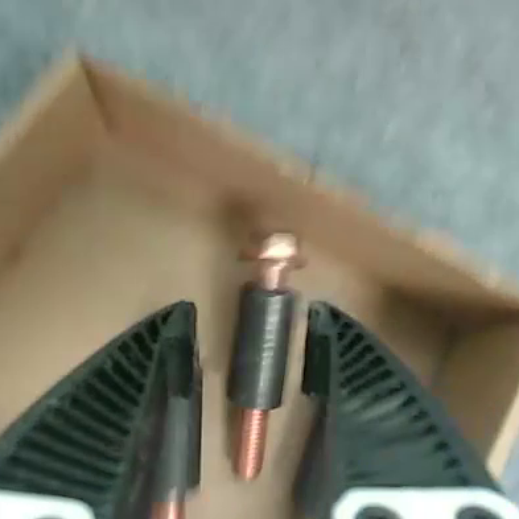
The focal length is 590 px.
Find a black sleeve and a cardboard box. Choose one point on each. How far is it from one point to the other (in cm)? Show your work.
Black sleeve: at (262, 345), depth ≈ 18.0 cm
Cardboard box: at (7, 219), depth ≈ 18.0 cm
Offset in the image plane ≈ 8.6 cm
Depth offset = 18.0 − 18.0 = 0.0 cm
Total distance = √(offset in the image plane² + depth offset²) = √(8.6² + 0.0²) = 8.6 cm
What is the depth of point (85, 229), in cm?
20.5
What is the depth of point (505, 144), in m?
0.229
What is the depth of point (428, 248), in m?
0.163
